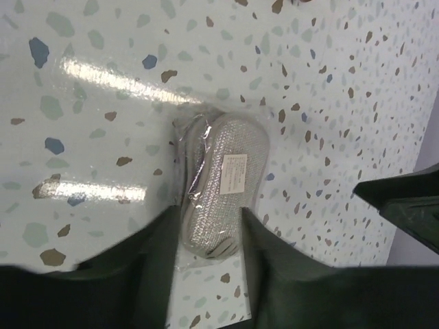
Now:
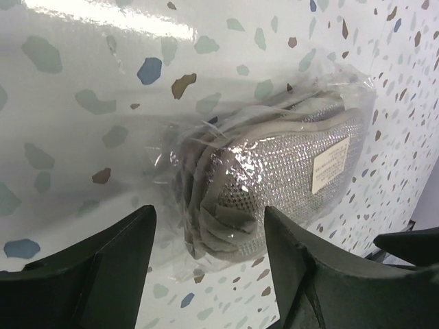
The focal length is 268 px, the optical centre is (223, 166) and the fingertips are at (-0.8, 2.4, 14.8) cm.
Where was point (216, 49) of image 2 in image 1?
[191, 60]
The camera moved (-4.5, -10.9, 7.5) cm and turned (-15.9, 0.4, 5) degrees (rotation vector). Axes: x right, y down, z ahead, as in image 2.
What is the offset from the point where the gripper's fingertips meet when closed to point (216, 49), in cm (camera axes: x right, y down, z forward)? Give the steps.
Match in image 1: (191, 60)
Lens distortion: small
Without the rotation = (191, 60) rotated by (15.9, -0.4, -5) degrees = (169, -35)
Shift in y = -35 - 49 = -84 px
Pixels from centre = -35 - 166 = -201 px
Depth = (focal length * move down - pixels from centre * move ahead) / shift = (268 * (-10.9) - (-201) * 7.5) / (-84) = (-2921.2 - (-1507.5)) / (-84) = -1413.7 / (-84) = 16.8 cm
Right of the camera = (x - centre x) * depth / focal length = (216 - 223) * 16.8 / 268 = -0.4 cm
Down from the camera = (y - centre y) * depth / focal length = (49 - 166) * 16.8 / 268 = -7.3 cm
Offset = (right, down, depth) - fingertips = (-0.4, -7.3, 16.8) - (-0.8, 2.4, 14.8) = (0.4, -9.7, 2.0) cm
Between the fingers? no
